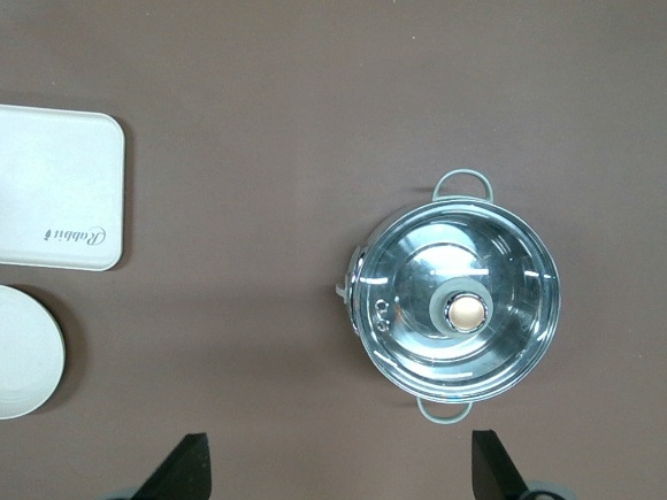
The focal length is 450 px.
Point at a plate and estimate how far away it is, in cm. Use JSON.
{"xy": [31, 339], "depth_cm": 64.3}
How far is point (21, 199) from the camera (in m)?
0.628
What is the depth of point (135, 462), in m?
0.680
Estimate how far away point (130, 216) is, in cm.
63.6
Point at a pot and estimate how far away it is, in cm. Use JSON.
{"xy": [451, 290], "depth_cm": 48.0}
